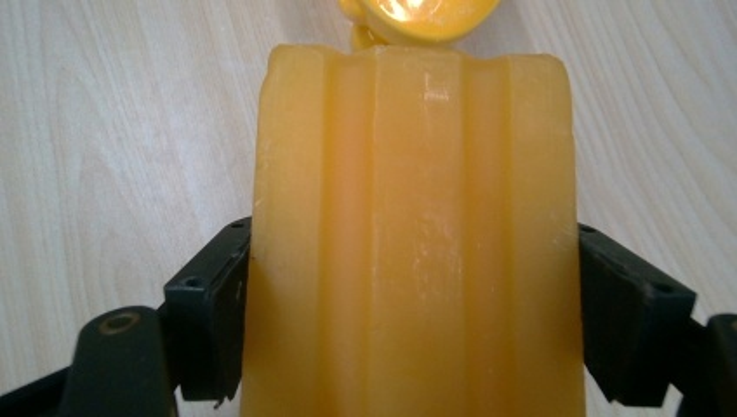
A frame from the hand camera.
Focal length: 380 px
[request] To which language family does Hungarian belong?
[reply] The Uralic family
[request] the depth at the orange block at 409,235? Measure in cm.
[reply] 7.4
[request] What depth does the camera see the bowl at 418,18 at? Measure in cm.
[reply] 13.0
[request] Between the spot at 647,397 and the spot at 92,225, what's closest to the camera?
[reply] spot at 647,397
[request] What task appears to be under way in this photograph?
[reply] Gripping a yellow-orange block
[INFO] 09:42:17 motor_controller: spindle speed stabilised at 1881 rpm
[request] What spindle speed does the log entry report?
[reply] 1881 rpm
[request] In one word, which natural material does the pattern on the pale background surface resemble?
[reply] Wood
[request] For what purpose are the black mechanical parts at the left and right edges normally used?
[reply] They are normally used to grasp and hold objects.
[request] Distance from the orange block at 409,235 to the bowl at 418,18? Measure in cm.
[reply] 9.1
